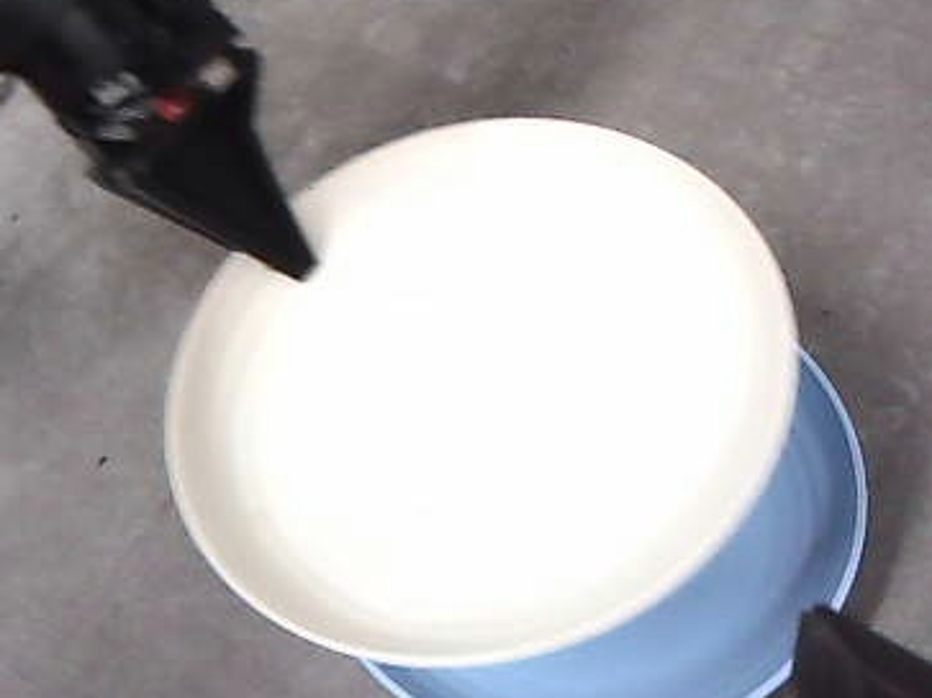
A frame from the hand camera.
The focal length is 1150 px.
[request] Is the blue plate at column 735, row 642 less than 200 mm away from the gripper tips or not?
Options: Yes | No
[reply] No
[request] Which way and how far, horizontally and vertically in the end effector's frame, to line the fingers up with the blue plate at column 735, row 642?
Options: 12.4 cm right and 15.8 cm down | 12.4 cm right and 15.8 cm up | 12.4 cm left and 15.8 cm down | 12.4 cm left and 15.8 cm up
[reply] 12.4 cm right and 15.8 cm down
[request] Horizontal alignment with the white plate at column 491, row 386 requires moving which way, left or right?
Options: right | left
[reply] right
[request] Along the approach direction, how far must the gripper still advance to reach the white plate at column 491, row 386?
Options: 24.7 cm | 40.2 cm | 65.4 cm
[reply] 24.7 cm
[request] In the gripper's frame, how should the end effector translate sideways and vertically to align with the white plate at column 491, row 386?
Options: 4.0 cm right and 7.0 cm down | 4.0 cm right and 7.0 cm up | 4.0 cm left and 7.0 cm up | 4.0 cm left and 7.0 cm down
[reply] 4.0 cm right and 7.0 cm down
